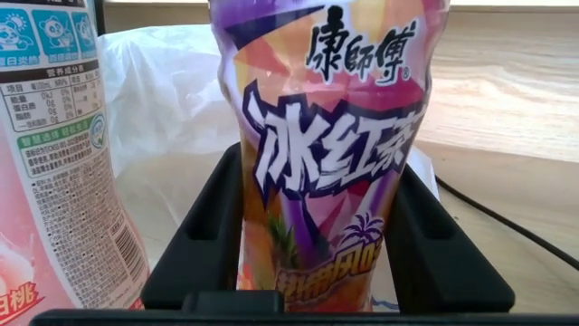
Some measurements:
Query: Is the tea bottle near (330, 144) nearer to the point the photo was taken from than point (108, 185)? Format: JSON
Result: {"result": true}
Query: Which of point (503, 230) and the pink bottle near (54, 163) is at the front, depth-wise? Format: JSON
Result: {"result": "pink bottle near (54, 163)"}
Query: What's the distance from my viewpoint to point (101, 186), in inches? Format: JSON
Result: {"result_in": 4.3}
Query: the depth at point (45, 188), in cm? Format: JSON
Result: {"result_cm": 8.9}
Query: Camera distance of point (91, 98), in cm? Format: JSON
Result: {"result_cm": 9.7}
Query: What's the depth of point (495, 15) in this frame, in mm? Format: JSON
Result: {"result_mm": 323}
